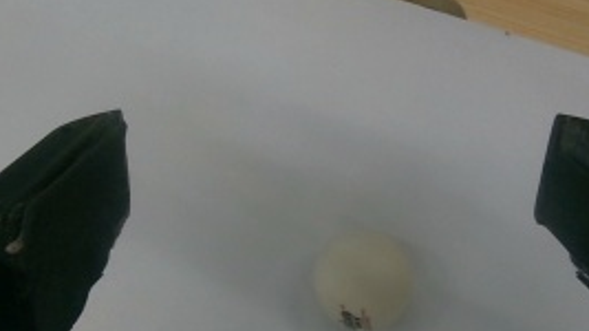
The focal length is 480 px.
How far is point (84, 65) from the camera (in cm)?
28.9
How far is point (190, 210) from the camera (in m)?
0.240
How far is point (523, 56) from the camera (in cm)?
28.6
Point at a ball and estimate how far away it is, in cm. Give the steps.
Pixel: (362, 281)
Opposite edges: (314, 280), (413, 280)
Span in the image = 413 - 314 = 99 px
True span ≈ 4.0 cm
Depth = focal length × true span / span in the image = 480 × 4.0 / 99 = 19.4 cm
